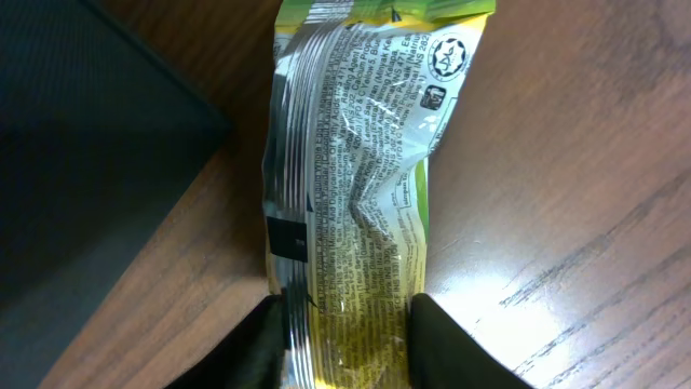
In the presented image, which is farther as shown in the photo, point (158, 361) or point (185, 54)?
point (158, 361)

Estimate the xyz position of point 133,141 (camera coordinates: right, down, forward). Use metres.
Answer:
(-0.069, -0.017, 0.114)

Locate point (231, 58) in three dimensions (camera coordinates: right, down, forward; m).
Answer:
(-0.034, -0.042, 0.108)

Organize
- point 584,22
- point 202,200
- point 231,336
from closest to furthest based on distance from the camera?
point 231,336 → point 584,22 → point 202,200

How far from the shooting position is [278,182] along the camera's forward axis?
3.28 inches

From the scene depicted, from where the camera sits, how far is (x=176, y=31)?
0.11 m

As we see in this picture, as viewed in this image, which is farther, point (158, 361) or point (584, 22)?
point (158, 361)

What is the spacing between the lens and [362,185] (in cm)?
7.9

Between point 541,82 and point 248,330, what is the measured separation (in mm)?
101

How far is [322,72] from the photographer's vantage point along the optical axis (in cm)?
7.8

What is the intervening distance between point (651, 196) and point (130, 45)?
6.49 inches

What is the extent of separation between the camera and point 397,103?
0.08 meters

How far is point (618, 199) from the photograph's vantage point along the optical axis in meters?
0.10

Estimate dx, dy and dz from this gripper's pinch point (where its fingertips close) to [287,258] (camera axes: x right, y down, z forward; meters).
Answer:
(-0.013, -0.019, -0.011)

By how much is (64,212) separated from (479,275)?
14.4 cm

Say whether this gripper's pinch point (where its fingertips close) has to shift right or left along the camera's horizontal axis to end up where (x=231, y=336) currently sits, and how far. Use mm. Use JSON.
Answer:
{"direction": "left", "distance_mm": 22}

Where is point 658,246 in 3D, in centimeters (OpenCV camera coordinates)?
(9.5, 1.6, 10.4)

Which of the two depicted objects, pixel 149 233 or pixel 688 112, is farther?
pixel 149 233

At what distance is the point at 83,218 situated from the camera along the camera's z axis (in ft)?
0.40

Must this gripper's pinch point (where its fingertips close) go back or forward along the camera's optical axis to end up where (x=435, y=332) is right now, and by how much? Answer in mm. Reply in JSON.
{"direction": "back", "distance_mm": 23}

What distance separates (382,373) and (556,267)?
66 millimetres

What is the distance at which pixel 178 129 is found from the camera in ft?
0.37

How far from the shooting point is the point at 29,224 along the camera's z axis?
0.12 meters

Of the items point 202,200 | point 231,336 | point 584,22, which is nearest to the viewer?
point 231,336

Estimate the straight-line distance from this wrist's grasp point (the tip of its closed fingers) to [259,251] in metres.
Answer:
0.04

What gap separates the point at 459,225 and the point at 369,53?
6.1 cm
